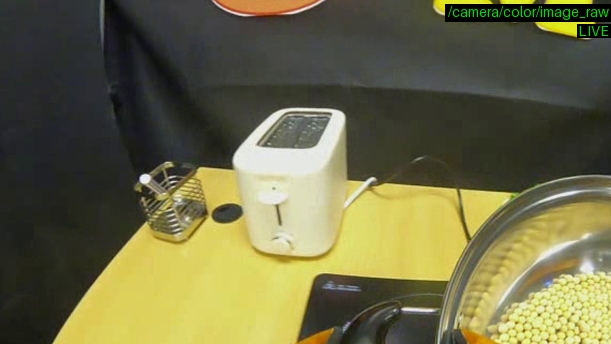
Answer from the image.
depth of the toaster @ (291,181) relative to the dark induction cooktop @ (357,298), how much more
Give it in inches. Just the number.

2.2

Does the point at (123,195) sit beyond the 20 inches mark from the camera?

Yep.

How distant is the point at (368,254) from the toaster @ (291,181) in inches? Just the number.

6.4

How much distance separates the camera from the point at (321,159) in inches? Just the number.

15.7

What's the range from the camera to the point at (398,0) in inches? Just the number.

20.9

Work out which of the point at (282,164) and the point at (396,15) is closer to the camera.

point at (282,164)

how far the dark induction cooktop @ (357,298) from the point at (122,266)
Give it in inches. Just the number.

13.7

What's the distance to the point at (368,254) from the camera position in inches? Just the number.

17.7

